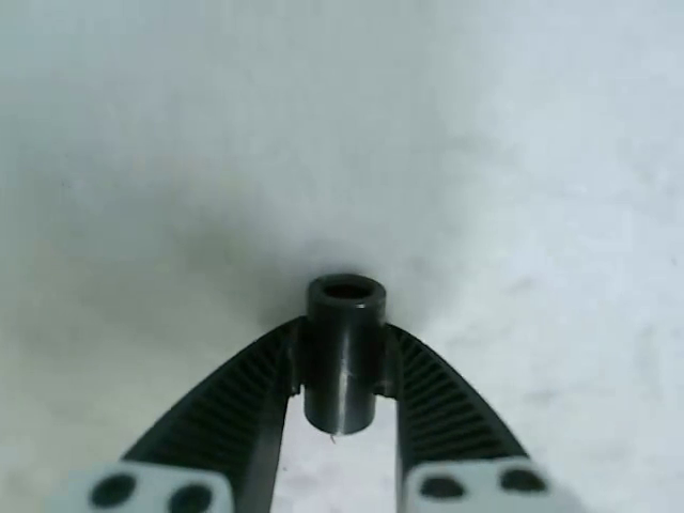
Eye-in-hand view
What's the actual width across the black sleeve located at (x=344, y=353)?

27 mm

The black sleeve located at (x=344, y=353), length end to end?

42 mm

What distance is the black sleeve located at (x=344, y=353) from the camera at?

118 mm

